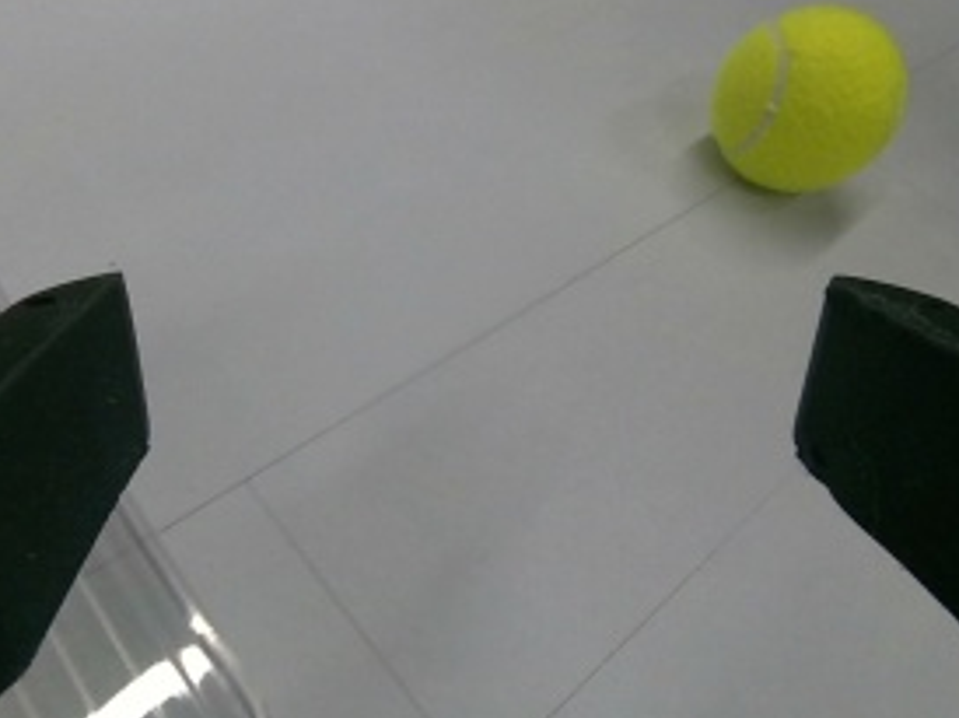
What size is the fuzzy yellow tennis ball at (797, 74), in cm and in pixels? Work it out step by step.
Actual span ≈ 6.2 cm
Edges: (771, 21), (847, 174)
Span in pixels = √((847 - 771)² + (174 - 21)²) = 171 px
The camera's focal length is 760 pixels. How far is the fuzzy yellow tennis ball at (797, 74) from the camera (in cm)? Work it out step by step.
Distance from the camera = focal length · actual span / span in pixels = 760 · 6.2 / 171 = 27.6 cm
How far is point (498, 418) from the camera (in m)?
0.223
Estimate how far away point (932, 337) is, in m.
0.075
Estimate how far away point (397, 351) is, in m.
0.230
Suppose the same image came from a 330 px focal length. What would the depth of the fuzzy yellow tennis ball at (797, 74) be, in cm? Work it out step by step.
Distance from the camera = focal length · actual span / span in pixels = 330 · 6.2 / 171 = 12.0 cm
